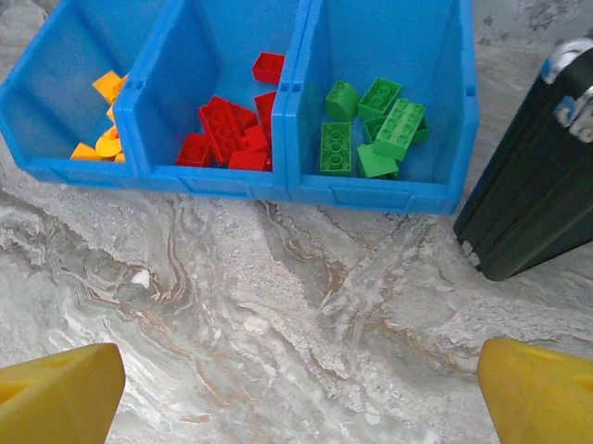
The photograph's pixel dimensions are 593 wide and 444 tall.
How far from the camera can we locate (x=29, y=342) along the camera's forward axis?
1.177 feet

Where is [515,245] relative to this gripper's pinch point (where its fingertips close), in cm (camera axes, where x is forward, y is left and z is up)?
(16.1, -15.3, 1.9)

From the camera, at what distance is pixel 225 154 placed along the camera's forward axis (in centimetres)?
39.4

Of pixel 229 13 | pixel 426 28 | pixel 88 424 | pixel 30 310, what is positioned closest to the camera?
pixel 88 424

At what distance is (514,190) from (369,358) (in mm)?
179

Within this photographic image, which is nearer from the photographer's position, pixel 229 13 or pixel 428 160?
pixel 428 160

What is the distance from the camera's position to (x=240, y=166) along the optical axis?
1.243ft

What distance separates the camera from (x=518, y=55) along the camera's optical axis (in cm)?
44.6

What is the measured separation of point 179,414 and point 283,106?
0.28 metres

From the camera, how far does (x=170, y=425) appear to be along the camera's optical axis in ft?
1.01

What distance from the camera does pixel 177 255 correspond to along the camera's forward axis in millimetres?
381

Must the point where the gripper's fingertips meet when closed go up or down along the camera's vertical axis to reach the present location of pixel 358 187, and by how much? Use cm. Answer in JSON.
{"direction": "up", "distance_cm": 6.7}

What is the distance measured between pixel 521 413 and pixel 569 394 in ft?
0.06

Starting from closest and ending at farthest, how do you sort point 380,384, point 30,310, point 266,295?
point 380,384
point 266,295
point 30,310

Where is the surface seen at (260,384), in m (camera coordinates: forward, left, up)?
(0.314, 0.032, -0.141)

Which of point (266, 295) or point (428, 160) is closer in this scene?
point (266, 295)

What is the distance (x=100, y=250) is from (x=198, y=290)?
0.425ft

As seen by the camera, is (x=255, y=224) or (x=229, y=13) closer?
(x=255, y=224)

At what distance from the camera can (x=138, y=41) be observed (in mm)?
487

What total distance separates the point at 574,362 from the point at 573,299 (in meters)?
0.30

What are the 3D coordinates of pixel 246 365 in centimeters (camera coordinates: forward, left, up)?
(32.2, 4.6, -12.8)

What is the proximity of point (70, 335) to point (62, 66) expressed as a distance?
12.33 inches

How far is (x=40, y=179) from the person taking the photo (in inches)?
16.36

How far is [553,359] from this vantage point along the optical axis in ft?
0.25

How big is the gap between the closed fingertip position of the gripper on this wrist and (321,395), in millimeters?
238

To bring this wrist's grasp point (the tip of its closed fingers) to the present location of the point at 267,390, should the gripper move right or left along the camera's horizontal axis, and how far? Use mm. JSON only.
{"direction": "left", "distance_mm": 27}

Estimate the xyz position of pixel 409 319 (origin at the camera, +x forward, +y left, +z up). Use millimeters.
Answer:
(322, -99, -87)
